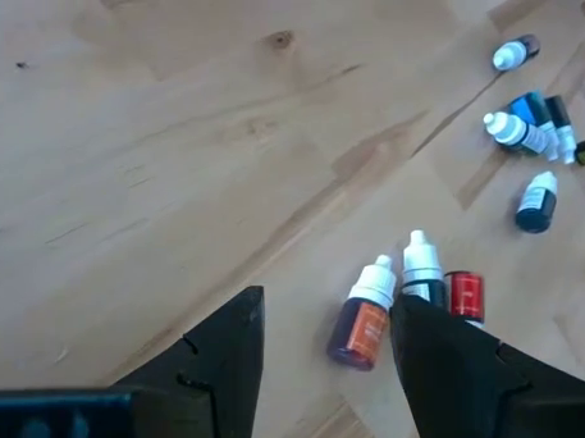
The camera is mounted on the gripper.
Question: For a person facing the camera, which one is on their right, the dark bottle located at <536, 209> or the white cap located at <374, 288>?
Answer: the white cap

Question: To bring the white cap located at <374, 288> into the middle of the view after focusing on the dark bottle located at <536, 209>, should I tell the operator to pan right or left?
Answer: left

Question: Taking the top-left corner as the origin, which would have the maximum y pixel coordinate, the white cap located at <374, 288> or the dark bottle located at <536, 209>?
Answer: the white cap

